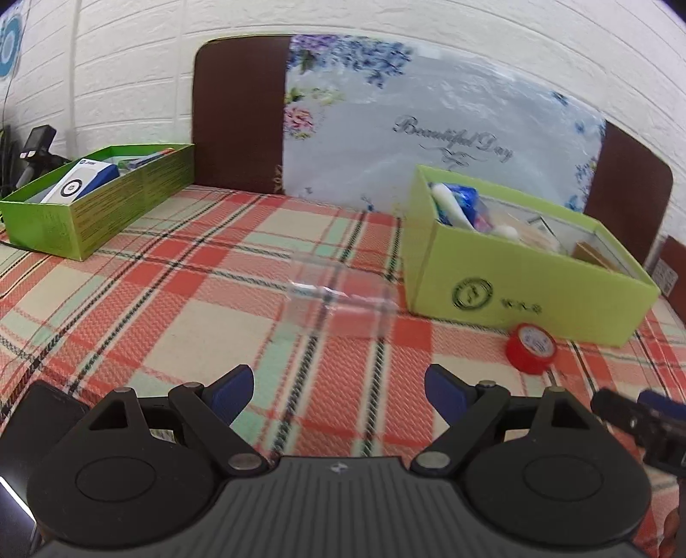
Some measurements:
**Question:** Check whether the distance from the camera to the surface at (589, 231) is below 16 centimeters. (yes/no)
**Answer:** no

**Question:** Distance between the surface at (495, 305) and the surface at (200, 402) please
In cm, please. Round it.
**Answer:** 24

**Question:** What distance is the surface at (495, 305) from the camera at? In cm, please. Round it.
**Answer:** 25

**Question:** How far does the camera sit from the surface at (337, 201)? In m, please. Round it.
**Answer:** 0.47

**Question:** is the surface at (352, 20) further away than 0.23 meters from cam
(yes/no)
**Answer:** yes

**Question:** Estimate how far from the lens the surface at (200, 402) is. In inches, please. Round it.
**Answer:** 3

